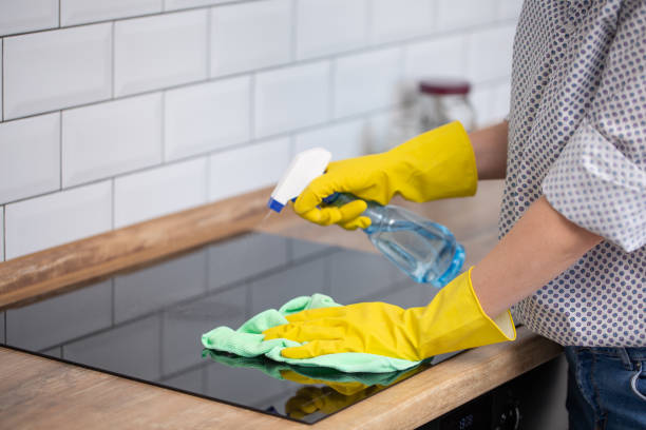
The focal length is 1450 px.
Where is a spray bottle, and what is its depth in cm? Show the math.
Pixel: (385, 226)
Edges: (286, 171), (459, 270)
Size in the image = sqrt((459 - 286)^2 + (270 - 171)^2) = 199 px
Physical size ≈ 26.0 cm
Distance = focal length * physical size / size in the image = 1450 * 26.0 / 199 = 189.4 cm
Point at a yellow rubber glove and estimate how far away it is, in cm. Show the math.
Pixel: (398, 327)
Edges: (265, 337), (510, 318)
Size in the image = sqrt((510 - 265)^2 + (337 - 318)^2) = 246 px
Physical size ≈ 27.0 cm
Distance = focal length * physical size / size in the image = 1450 * 27.0 / 246 = 159.1 cm
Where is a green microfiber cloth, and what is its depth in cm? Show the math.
Pixel: (273, 347)
Edges: (204, 334), (419, 362)
Size in the image = sqrt((419 - 204)^2 + (362 - 334)^2) = 217 px
Physical size ≈ 24.4 cm
Distance = focal length * physical size / size in the image = 1450 * 24.4 / 217 = 163.0 cm
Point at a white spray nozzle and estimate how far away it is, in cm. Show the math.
Pixel: (299, 176)
Edges: (269, 208), (324, 149)
Size in the image = sqrt((324 - 269)^2 + (208 - 149)^2) = 81 px
Physical size ≈ 9.5 cm
Distance = focal length * physical size / size in the image = 1450 * 9.5 / 81 = 170.1 cm
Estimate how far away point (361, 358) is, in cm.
158.4
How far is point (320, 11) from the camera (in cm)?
217.7
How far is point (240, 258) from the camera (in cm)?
198.4
